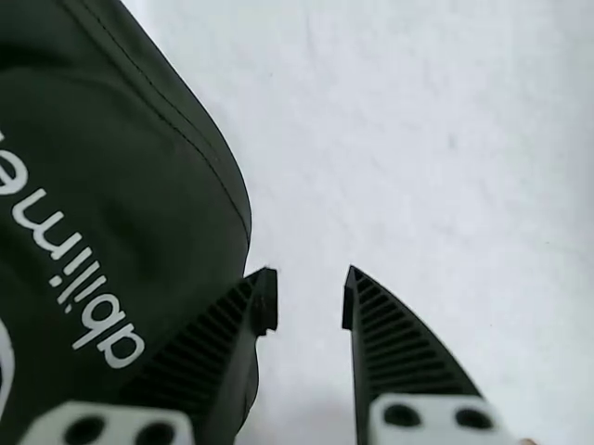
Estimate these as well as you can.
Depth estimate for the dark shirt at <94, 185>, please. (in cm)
Around 13.8 cm.
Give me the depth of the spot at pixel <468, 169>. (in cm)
The spot at pixel <468, 169> sits about 17.6 cm away.
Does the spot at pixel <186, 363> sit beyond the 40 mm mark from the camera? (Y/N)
Y
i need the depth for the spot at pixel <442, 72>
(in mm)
Around 166 mm.
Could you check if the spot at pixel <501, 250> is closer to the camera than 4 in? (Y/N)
N
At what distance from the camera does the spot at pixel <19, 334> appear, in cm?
It's about 12.2 cm away.
